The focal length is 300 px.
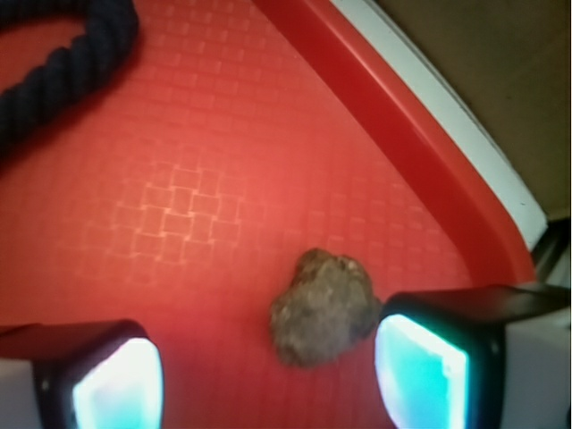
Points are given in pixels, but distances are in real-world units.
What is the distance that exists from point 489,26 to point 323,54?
0.233 ft

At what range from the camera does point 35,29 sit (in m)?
0.104

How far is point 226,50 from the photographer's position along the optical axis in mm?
117

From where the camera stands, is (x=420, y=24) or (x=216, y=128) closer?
(x=216, y=128)

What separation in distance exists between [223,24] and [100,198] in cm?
8.6

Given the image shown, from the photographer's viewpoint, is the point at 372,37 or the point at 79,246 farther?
the point at 372,37

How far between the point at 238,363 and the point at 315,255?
44mm

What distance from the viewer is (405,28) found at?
13.9 centimetres

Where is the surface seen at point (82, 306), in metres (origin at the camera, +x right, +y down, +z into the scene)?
(-0.061, 0.028, 0.092)

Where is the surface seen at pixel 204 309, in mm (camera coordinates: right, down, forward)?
(-23, 30, 98)

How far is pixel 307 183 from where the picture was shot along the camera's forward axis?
0.113m

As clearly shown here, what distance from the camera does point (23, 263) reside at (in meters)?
0.091

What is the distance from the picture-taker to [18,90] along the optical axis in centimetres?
8.7

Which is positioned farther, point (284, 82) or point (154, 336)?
point (284, 82)

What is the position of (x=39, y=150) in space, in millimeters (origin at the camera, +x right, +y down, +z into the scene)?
(-81, -24, 98)

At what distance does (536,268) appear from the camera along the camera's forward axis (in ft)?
0.423

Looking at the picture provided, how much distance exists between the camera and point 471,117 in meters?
0.139

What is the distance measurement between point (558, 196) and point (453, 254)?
0.228ft

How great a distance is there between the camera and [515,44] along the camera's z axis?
0.106m

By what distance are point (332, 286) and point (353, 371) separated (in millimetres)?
44

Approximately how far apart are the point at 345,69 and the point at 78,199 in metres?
0.109
